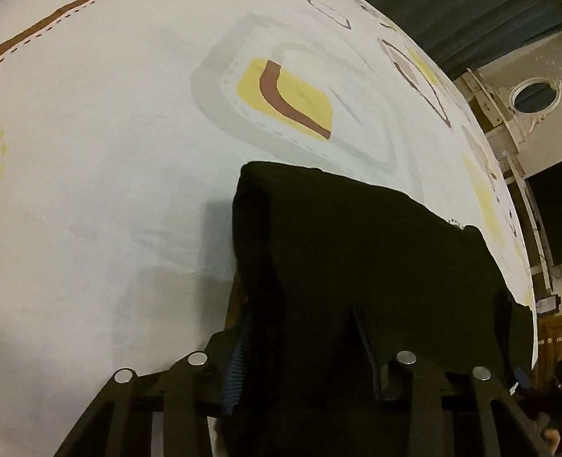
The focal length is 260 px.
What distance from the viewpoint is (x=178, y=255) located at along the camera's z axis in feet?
0.340

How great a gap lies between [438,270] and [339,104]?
0.172 meters

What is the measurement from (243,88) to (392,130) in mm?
187

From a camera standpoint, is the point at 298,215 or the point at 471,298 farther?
the point at 471,298

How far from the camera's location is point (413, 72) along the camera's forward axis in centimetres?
52.7

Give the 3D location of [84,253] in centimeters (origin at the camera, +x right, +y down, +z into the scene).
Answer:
(-7.9, 0.8, 8.2)

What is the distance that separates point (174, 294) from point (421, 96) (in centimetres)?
57.0

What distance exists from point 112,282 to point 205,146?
0.271ft

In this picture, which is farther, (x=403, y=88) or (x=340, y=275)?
(x=403, y=88)

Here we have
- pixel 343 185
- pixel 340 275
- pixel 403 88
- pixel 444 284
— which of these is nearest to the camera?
pixel 340 275

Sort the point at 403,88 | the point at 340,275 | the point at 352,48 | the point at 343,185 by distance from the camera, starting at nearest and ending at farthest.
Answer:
the point at 340,275 → the point at 343,185 → the point at 352,48 → the point at 403,88

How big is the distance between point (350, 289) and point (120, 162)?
0.401ft

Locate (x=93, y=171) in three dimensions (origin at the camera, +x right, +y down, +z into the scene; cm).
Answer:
(-8.6, -2.7, 9.4)

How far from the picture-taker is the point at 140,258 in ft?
0.310

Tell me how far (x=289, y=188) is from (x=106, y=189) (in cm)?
8.3

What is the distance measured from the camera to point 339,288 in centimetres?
10.8

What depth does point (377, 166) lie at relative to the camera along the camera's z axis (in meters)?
0.214

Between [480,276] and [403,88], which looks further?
[403,88]

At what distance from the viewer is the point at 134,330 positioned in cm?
8.3

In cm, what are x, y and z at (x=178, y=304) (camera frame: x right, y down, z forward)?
(-4.2, 3.0, 9.6)

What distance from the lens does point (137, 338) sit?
8.2cm

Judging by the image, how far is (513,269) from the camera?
46.2 cm

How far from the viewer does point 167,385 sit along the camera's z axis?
6.1cm
